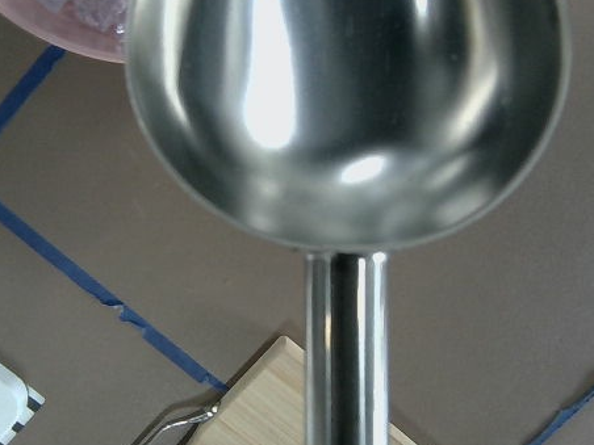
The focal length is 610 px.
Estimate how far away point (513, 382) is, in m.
0.403
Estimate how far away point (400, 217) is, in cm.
12.5
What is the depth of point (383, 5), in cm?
12.5
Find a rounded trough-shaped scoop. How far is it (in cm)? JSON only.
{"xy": [346, 82], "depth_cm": 12.4}
